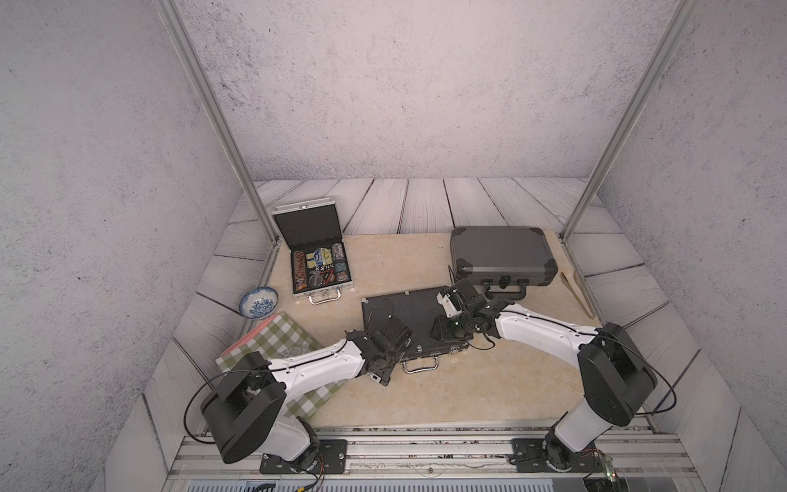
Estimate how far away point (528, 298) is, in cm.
103.7
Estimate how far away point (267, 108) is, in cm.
89.4
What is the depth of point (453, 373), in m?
0.883
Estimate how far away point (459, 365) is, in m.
0.897
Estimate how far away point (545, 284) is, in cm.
105.2
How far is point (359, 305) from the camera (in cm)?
97.3
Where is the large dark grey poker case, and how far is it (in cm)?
(506, 260), 102.6 cm
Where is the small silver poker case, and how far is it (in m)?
(320, 272), 1.101 m
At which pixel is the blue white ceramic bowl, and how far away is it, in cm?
(259, 302), 101.8 cm
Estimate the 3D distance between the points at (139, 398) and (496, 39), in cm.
115.0
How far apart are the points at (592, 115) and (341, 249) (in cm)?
91.0
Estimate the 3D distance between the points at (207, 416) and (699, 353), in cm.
100.6
